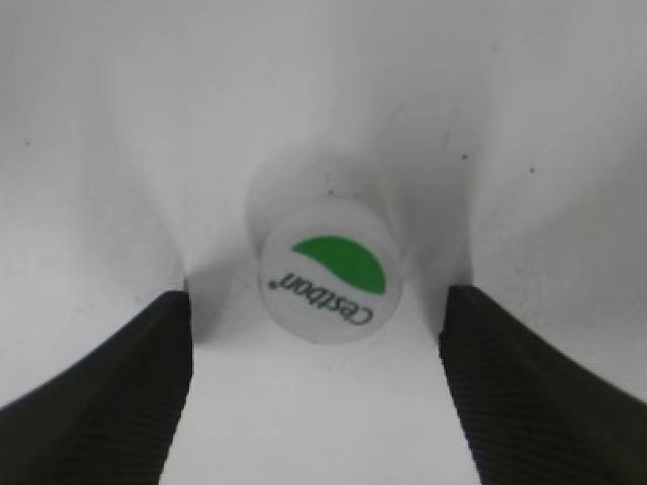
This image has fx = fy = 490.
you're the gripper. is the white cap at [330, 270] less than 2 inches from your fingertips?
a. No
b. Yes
b
